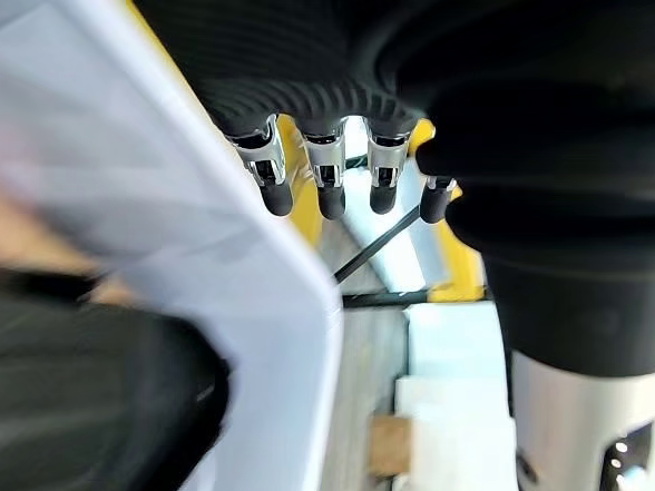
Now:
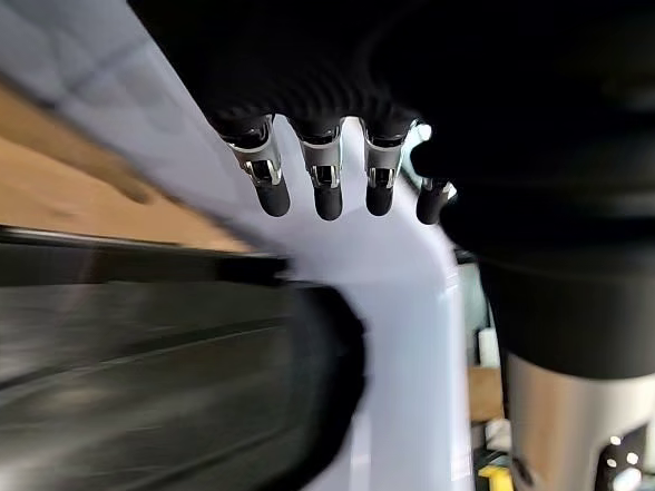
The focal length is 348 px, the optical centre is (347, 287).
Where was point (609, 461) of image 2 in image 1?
on the gripper
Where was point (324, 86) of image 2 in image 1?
on the gripper
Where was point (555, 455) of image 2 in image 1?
on the gripper
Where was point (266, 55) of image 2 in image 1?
on the gripper
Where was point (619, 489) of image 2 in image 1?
on the gripper
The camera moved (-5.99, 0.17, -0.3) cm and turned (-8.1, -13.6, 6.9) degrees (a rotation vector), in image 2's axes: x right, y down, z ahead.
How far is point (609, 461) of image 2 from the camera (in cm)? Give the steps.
Same point in image 1: it moves with the camera, so can't triangulate
Estimated depth ≈ 7.0 cm
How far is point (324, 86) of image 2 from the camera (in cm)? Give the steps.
Same point in image 1: it moves with the camera, so can't triangulate
Estimated depth ≈ 6.9 cm
